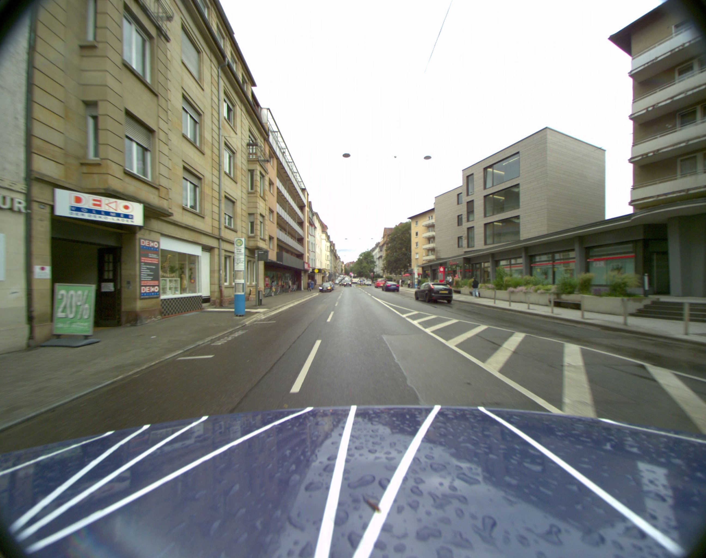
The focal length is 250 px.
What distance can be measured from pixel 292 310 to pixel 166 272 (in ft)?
21.3

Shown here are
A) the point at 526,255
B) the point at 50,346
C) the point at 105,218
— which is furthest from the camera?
the point at 526,255

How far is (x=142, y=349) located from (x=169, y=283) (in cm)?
631

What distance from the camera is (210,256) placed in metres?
13.7

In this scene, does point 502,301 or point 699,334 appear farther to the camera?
point 502,301

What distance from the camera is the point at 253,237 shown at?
59.6ft

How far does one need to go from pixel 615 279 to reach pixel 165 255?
2154 cm

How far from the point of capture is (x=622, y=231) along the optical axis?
14349 millimetres

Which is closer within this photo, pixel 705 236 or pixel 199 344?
pixel 199 344

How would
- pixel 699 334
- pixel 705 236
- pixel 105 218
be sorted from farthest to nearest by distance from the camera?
pixel 705 236
pixel 699 334
pixel 105 218

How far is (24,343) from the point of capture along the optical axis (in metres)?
5.61

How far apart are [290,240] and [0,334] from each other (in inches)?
1043

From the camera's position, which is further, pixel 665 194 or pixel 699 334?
pixel 665 194

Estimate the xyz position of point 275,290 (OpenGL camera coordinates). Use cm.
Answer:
(-761, -84, -2380)

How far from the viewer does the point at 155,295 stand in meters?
9.44

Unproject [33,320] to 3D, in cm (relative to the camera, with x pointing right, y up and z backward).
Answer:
(-754, -92, -582)

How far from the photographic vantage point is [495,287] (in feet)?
70.2

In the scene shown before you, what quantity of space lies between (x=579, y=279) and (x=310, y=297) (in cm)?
2056

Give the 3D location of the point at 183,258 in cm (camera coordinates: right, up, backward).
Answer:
(-858, 115, -1247)

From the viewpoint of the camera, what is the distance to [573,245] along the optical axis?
17485 millimetres

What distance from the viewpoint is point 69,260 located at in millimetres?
8567

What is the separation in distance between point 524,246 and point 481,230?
10.6 m

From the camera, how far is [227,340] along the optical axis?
7.69 metres
